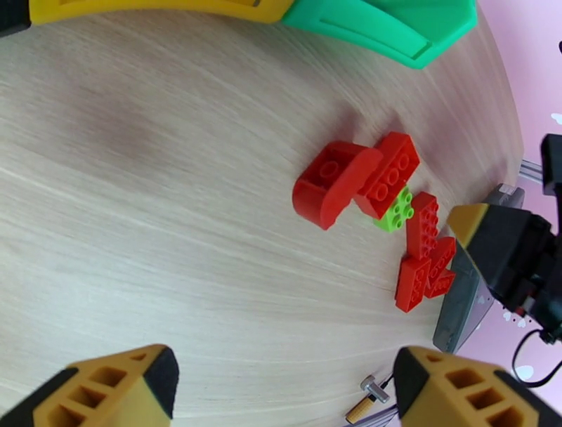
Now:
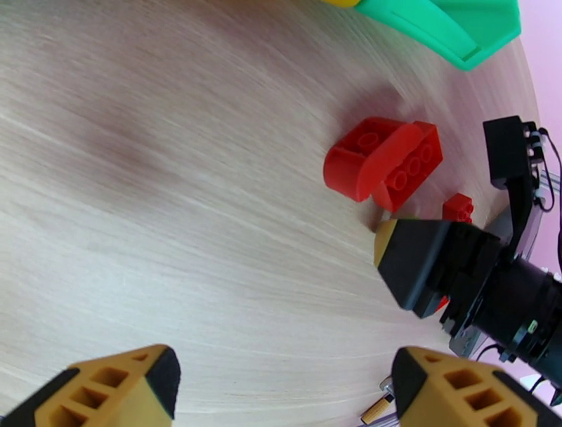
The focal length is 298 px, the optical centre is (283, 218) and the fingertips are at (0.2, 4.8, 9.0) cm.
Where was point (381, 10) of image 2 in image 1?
[311, 19]
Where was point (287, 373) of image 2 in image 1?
[257, 377]
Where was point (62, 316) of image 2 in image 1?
[41, 330]
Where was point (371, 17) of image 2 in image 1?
[304, 30]
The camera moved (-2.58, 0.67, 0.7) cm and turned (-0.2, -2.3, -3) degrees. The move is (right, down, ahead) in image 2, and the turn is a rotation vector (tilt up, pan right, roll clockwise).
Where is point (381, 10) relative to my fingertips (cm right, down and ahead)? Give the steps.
Same point in image 1: (311, 19)
Lens distortion: too large to triangulate
Estimated depth ≈ 11.0 cm
Right of the camera ≈ 4.8 cm
Down from the camera ≈ -10.2 cm
From the fingertips = (right, down, depth) − fingertips = (4.8, -10.2, 11.0) − (0.2, 4.8, 9.0) = (4.6, -15.0, 2.0) cm
Would the fingertips close on that exact spot? no
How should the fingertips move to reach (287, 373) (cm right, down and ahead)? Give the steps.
Same point in image 1: (257, 377)
Lens distortion: too large to triangulate
Estimated depth ≈ 24.0 cm
Right of the camera ≈ 0.4 cm
Down from the camera ≈ 13.9 cm
From the fingertips = (right, down, depth) − fingertips = (0.4, 13.9, 24.0) − (0.2, 4.8, 9.0) = (0.2, 9.1, 15.0) cm
Would the fingertips close on that exact spot? no
